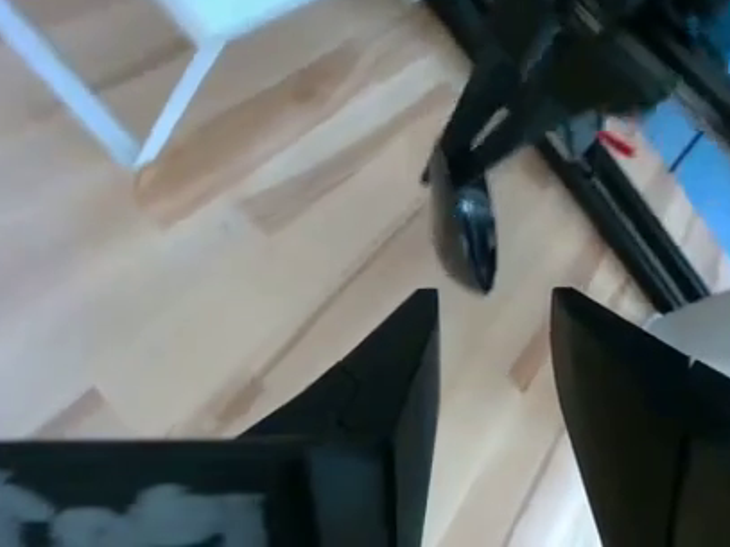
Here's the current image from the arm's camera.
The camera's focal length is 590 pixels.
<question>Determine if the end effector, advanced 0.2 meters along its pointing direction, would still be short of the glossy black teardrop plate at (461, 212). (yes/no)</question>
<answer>no</answer>
